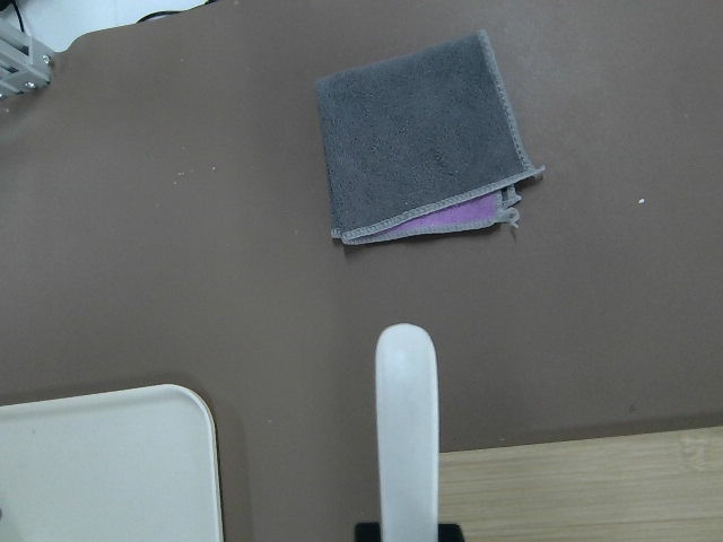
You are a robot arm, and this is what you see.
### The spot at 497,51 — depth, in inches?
Its depth is about 13.7 inches.

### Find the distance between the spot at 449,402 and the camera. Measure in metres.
Around 0.324 metres.

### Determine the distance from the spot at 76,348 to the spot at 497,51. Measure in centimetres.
It comes to 37.5 centimetres.

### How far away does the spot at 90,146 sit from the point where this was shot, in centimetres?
Around 42.4 centimetres.

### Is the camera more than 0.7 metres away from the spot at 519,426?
no

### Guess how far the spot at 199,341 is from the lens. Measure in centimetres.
Somewhere near 37.3 centimetres.

